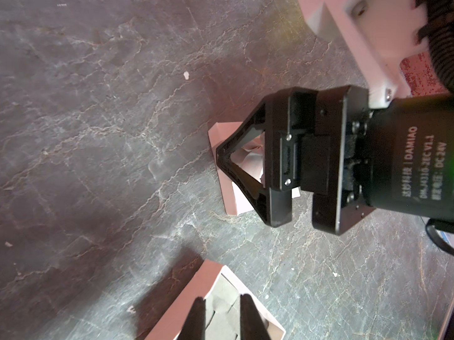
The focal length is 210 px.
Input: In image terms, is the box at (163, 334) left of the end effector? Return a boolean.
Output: True
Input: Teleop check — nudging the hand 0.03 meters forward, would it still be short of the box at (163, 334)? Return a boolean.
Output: False
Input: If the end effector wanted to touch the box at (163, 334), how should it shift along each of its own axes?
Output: 0.036 meters left, 0.045 meters down and 0.015 meters forward
